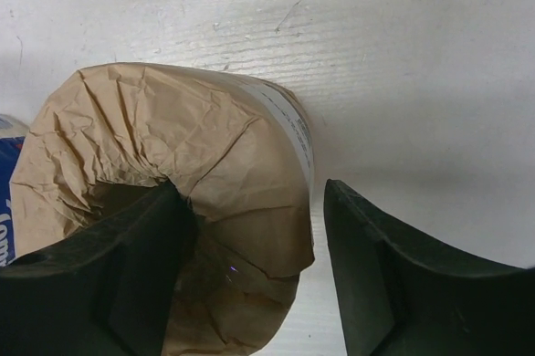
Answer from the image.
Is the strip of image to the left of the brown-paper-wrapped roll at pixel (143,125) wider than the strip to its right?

No.

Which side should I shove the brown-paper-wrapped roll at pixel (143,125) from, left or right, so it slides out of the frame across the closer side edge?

Right.

